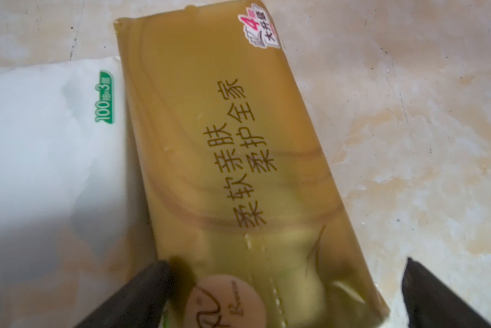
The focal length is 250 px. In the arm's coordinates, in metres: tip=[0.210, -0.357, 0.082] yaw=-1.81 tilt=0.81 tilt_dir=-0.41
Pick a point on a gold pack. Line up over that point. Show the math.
Gold pack: pixel (231, 145)
Where the gripper would land: (282, 274)
Gap right in the picture ≈ -0.021 m
Gap up in the picture ≈ 0.045 m
Picture right, in the arm's axes = (cos(yaw), sin(yaw)) = (cos(-1.81), sin(-1.81)) = (-0.237, -0.972)
Picture up, in the arm's axes = (-sin(yaw), cos(yaw)) = (0.972, -0.237)
Move = gap right × picture right + gap up × picture up = -0.021 × (-0.237, -0.972) + 0.045 × (0.972, -0.237) = (0.049, 0.010) m
Target = tip + move = (0.210, -0.357) + (0.049, 0.010) = (0.259, -0.347) m
Distance to move = √(0.049² + 0.010²) = 0.050 m
Lined up before the move (within 0.02 m)? 0.050 ≥ 0.02, so no
